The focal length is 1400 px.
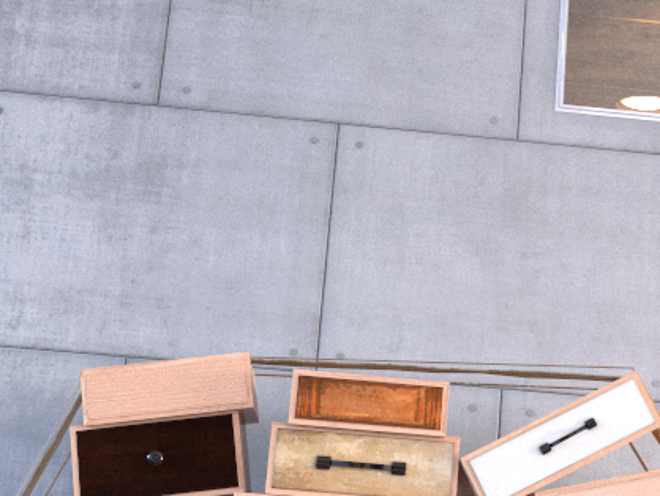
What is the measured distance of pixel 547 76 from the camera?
3927mm

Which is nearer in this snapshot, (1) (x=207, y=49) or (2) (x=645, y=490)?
(2) (x=645, y=490)

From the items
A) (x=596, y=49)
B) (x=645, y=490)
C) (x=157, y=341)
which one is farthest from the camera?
(x=596, y=49)

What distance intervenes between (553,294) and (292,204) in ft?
2.47

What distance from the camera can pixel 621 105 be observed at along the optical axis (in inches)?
159

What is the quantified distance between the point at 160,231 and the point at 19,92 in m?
0.55

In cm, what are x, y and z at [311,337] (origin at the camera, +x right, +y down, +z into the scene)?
(-5, 24, 376)

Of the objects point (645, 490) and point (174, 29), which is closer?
point (645, 490)

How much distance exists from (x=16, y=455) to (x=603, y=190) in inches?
68.0

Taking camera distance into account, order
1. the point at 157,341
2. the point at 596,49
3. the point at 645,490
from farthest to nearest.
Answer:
the point at 596,49, the point at 157,341, the point at 645,490

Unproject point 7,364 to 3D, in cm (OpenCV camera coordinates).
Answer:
(-84, 30, 373)

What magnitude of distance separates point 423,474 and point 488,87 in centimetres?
137

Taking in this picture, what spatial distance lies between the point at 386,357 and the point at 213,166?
0.70m

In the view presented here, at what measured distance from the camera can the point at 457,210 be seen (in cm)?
384

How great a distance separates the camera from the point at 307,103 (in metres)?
3.89

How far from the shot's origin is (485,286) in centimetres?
380

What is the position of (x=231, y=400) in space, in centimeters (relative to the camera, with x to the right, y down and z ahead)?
(-21, 32, 301)

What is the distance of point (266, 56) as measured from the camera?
154 inches

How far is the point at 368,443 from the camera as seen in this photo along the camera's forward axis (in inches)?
116

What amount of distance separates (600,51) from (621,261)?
0.66 meters

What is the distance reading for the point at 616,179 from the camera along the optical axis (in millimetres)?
3868

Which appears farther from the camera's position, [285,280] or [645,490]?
[285,280]

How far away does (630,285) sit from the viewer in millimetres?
3806
